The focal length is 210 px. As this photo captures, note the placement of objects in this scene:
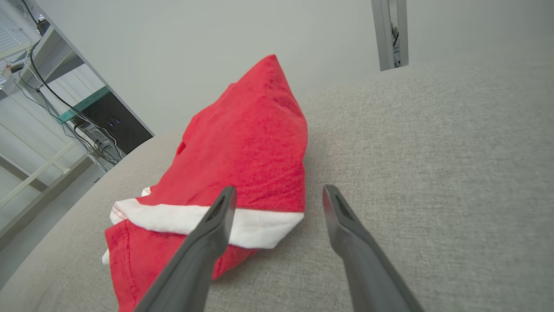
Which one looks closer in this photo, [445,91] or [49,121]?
[445,91]

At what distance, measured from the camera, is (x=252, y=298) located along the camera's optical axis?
0.124 metres

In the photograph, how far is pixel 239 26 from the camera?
21.01 inches

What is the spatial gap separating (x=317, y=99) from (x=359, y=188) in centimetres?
17.1

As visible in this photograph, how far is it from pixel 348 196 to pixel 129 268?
17.2cm

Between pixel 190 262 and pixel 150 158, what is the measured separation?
38.8cm

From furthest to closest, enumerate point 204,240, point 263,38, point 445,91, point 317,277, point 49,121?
point 49,121 → point 263,38 → point 445,91 → point 317,277 → point 204,240

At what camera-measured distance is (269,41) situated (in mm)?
539

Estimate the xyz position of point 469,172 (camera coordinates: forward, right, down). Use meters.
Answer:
(0.125, 0.117, 0.011)

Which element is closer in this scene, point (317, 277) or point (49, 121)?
point (317, 277)

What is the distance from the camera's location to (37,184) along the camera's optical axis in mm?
1723

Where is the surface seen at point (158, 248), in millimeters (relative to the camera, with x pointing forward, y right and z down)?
(159, -88, 70)

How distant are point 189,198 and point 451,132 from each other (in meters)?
0.190

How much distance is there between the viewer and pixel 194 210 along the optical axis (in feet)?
0.451

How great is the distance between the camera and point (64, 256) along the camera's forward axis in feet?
0.870

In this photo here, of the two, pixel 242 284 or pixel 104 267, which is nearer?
pixel 242 284

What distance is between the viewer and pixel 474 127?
5.79 inches

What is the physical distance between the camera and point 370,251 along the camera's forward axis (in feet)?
0.226

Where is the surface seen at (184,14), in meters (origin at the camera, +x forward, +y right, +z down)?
(0.549, -0.237, -0.367)

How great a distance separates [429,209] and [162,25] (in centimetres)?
72.9

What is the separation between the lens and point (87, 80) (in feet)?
5.551

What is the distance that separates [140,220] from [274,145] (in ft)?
0.423

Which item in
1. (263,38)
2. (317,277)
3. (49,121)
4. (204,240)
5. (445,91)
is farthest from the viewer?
(49,121)
